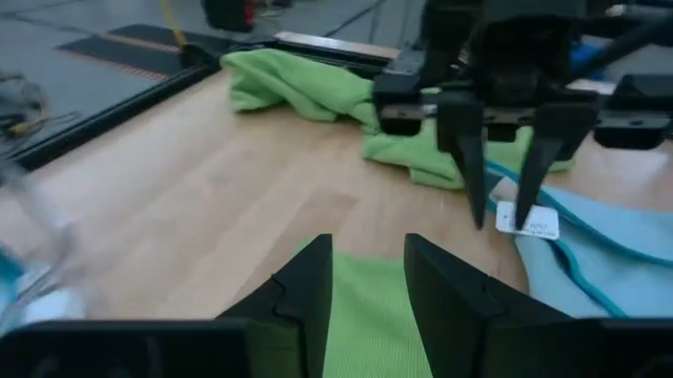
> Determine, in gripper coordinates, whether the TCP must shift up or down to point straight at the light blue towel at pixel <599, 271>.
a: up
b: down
b
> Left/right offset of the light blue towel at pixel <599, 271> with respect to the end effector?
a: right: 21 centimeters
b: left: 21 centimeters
a
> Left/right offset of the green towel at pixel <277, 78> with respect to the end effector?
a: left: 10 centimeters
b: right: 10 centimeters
a
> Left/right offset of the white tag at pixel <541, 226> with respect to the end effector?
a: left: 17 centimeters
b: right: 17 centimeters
b
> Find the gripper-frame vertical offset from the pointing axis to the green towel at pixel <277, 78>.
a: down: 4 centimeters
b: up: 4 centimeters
b
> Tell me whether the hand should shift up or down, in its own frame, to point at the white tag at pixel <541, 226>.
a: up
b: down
b
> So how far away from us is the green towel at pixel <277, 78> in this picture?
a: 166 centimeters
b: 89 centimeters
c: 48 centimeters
c
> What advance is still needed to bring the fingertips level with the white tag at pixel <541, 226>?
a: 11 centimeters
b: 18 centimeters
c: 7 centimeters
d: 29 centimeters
b
